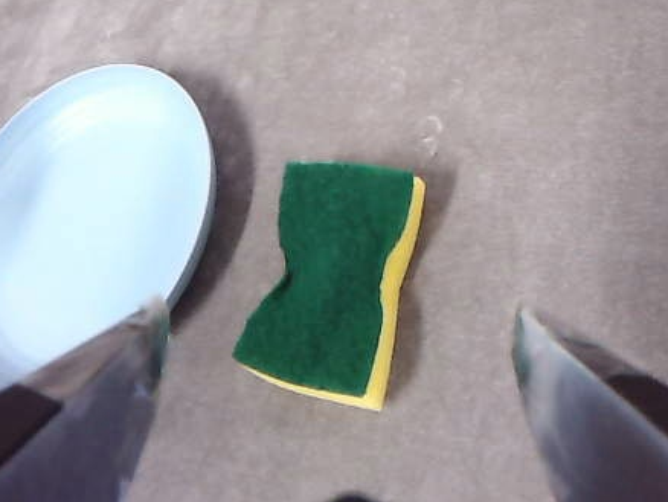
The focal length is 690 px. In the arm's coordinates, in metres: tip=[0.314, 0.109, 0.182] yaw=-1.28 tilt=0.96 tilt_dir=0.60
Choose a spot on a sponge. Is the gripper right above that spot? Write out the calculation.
Sponge: at (317, 337)
Where the gripper would land: (512, 458)
Error right in the picture ≈ -0.070 m
Error up in the picture ≈ 0.046 m
Picture right, in the arm's axes = (cos(yaw), sin(yaw)) = (cos(-1.28), sin(-1.28)) = (0.287, -0.958)
Picture up, in the arm's axes = (-sin(yaw), cos(yaw)) = (0.958, 0.287)
Move = error right × picture right + error up × picture up = -0.070 × (0.287, -0.958) + 0.046 × (0.958, 0.287) = (0.024, 0.080) m
New position = tip + move = (0.314, 0.109) + (0.024, 0.080) = (0.338, 0.189) m
Distance to move = √(0.024² + 0.080²) = 0.084 m
Lined up (within 0.02 m)? 0.084 ≥ 0.02, so no
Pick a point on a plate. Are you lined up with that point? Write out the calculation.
Plate: at (80, 215)
Where the gripper would land: (512, 458)
Error right in the picture ≈ -0.244 m
Error up in the picture ≈ 0.150 m
Picture right, in the arm's axes = (cos(yaw), sin(yaw)) = (cos(-1.28), sin(-1.28)) = (0.287, -0.958)
Picture up, in the arm's axes = (-sin(yaw), cos(yaw)) = (0.958, 0.287)
Move = error right × picture right + error up × picture up = -0.244 × (0.287, -0.958) + 0.150 × (0.958, 0.287) = (0.074, 0.277) m
New position = tip + move = (0.314, 0.109) + (0.074, 0.277) = (0.388, 0.386) m
Distance to move = √(0.074² + 0.277²) = 0.287 m
Lined up (within 0.02 m)? 0.287 ≥ 0.02, so no
